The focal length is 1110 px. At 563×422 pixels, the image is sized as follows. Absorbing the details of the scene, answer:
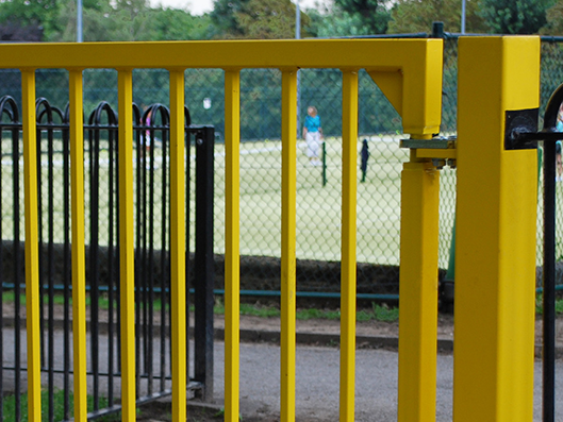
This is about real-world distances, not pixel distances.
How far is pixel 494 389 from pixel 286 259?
0.43 meters

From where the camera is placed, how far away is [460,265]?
1991 mm

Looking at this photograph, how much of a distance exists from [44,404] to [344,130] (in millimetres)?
3954

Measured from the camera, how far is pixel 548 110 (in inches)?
90.8

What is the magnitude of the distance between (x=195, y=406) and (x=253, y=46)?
3849 millimetres

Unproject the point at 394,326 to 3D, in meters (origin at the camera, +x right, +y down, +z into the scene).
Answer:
(0.75, 0.78, 7.62)

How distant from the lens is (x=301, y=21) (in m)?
25.4

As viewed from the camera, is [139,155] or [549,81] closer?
[139,155]

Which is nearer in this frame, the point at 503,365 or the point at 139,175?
the point at 503,365

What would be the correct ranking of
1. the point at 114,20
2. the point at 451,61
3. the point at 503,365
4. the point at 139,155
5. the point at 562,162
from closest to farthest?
the point at 503,365, the point at 139,155, the point at 451,61, the point at 562,162, the point at 114,20

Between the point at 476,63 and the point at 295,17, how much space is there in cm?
2397

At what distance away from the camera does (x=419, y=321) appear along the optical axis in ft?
6.72

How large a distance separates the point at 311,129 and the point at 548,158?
37.1 ft

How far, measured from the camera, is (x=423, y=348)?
206cm

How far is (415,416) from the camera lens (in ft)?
6.87

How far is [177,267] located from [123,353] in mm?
234

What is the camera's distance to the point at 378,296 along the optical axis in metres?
8.13

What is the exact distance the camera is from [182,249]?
2182 mm

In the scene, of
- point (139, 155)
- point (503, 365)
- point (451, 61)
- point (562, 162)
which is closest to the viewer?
point (503, 365)

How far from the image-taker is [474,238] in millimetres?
1967

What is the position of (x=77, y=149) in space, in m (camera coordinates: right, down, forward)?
(-0.42, -0.13, 2.27)

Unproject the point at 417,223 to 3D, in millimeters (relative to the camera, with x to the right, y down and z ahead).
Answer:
(239, 23, 2003)

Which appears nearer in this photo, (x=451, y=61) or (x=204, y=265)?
(x=204, y=265)
